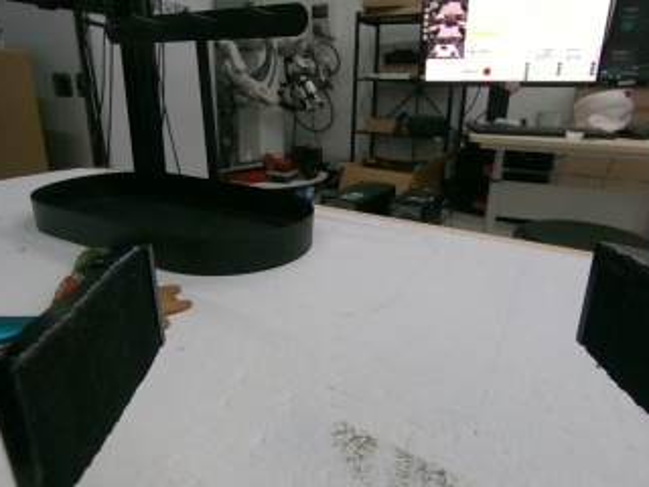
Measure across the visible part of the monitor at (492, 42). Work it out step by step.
True size: about 60.1 cm
Edges: (422, 42), (601, 42)
Size in the image = 601 - 422 = 179 px
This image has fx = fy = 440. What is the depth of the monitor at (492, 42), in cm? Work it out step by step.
Distance = focal length * true size / size in the image = 440 * 60.1 / 179 = 147.7 cm
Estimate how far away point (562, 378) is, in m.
0.216
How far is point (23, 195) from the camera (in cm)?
53.7
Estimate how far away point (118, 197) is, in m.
0.511
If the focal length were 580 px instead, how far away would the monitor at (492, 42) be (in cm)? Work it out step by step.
Distance = focal length * true size / size in the image = 580 * 60.1 / 179 = 194.7 cm
